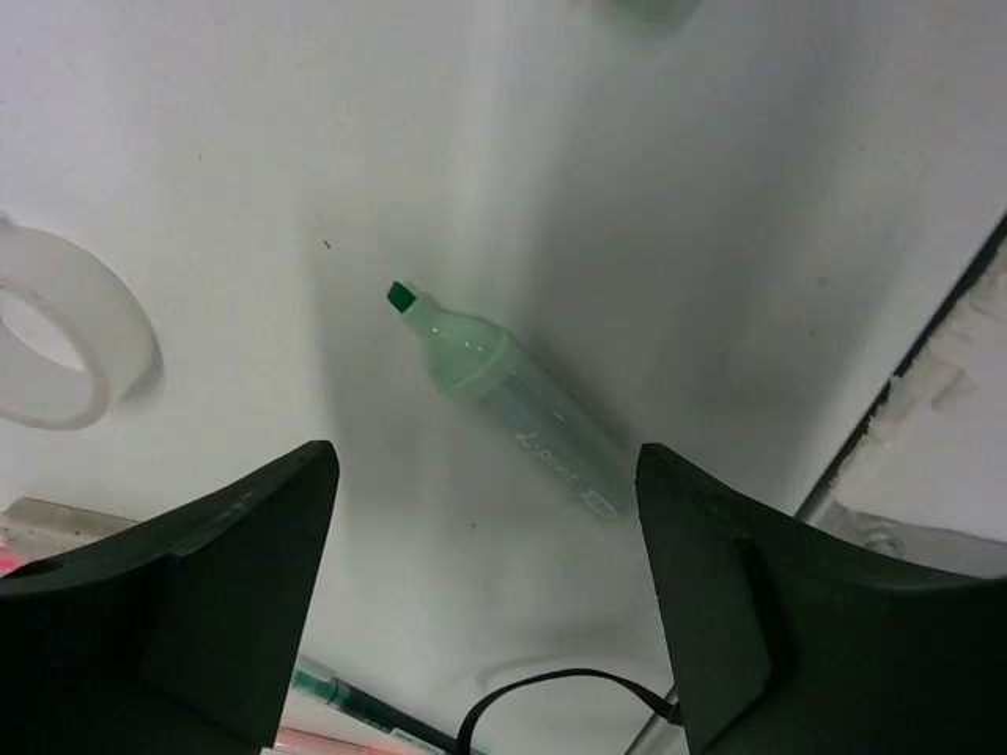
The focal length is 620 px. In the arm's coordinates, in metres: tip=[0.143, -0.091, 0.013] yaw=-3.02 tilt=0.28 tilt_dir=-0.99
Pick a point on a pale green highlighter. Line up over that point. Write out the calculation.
Pale green highlighter: at (480, 368)
Spot straight below the gripper: (488, 430)
Gap right in the picture ≈ -0.001 m
Gap up in the picture ≈ 0.019 m
Picture right, in the arm's axes = (cos(yaw), sin(yaw)) = (cos(-3.02), sin(-3.02)) = (-0.993, -0.121)
Picture up, in the arm's axes = (-sin(yaw), cos(yaw)) = (0.121, -0.993)
Move = gap right × picture right + gap up × picture up = -0.001 × (-0.993, -0.121) + 0.019 × (0.121, -0.993) = (0.003, -0.019) m
Target = tip + move = (0.143, -0.091) + (0.003, -0.019) = (0.146, -0.110) m
Length of the move = √(0.003² + (-0.019)²) = 0.019 m
Lined up before moving (within 0.02 m)? 0.019 < 0.02, so yes
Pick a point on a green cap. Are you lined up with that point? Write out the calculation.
Green cap: at (400, 298)
Spot straight below the gripper: (488, 430)
Gap right in the picture ≈ -0.019 m
Gap up in the picture ≈ 0.036 m
Picture right, in the arm's axes = (cos(yaw), sin(yaw)) = (cos(-3.02), sin(-3.02)) = (-0.993, -0.121)
Picture up, in the arm's axes = (-sin(yaw), cos(yaw)) = (0.121, -0.993)
Move = gap right × picture right + gap up × picture up = -0.019 × (-0.993, -0.121) + 0.036 × (0.121, -0.993) = (0.023, -0.033) m
Target = tip + move = (0.143, -0.091) + (0.023, -0.033) = (0.166, -0.124) m
Length of the move = √(0.023² + (-0.033)²) = 0.040 m
Lined up (within 0.02 m)? 0.040 ≥ 0.02, so no
